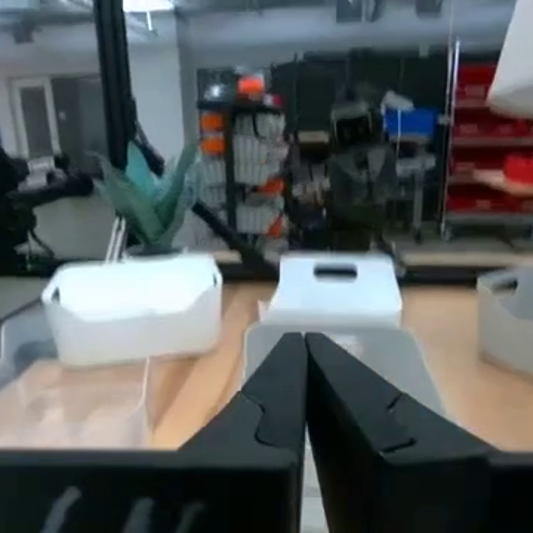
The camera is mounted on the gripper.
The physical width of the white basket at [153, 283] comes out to 178 mm.
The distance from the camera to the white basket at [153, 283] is 605 mm.
